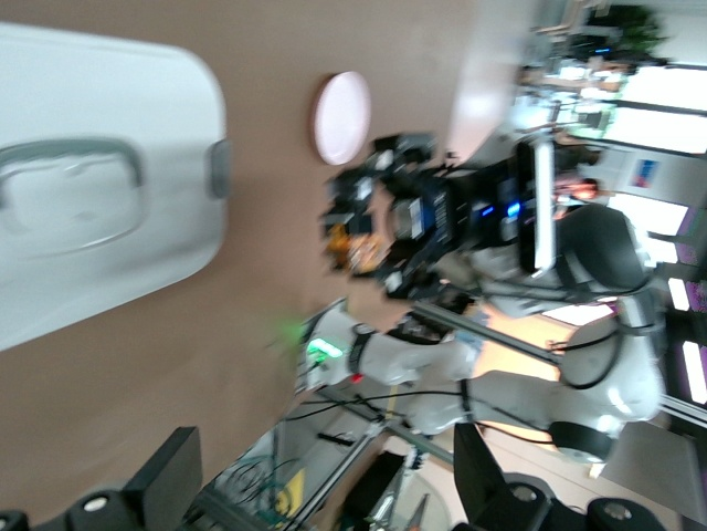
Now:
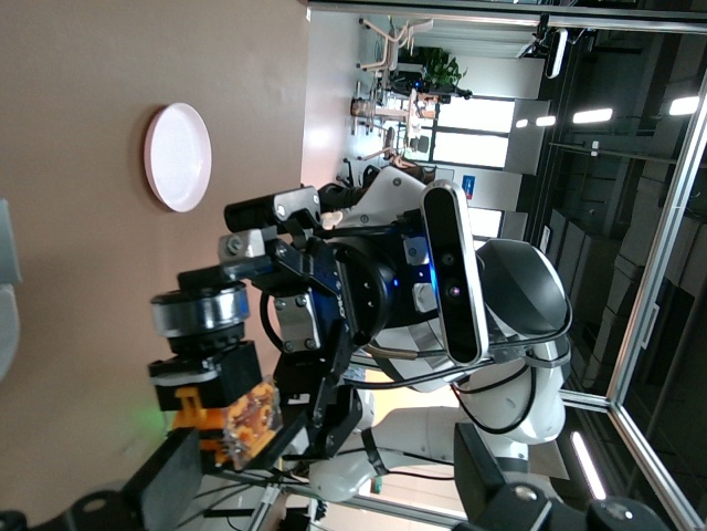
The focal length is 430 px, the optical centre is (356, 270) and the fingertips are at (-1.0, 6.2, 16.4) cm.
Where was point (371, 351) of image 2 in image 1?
[463, 264]
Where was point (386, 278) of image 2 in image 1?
[478, 207]
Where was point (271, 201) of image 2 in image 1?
[396, 139]
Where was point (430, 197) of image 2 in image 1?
[519, 148]
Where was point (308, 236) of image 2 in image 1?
[423, 168]
